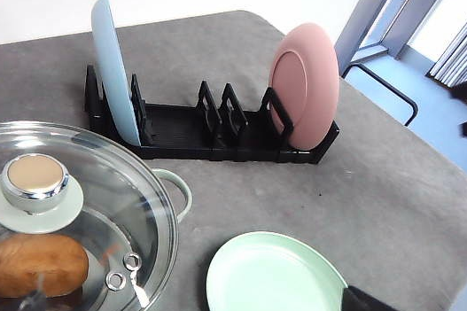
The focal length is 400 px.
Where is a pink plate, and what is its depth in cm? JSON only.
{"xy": [305, 78], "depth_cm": 60.4}
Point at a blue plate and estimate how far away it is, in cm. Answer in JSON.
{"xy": [105, 43], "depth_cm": 47.5}
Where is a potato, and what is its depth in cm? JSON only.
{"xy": [13, 265], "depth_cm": 35.6}
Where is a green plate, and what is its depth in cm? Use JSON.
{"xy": [275, 291], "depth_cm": 53.1}
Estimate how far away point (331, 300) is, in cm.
54.0
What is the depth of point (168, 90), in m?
0.77
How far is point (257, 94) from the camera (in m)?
0.84
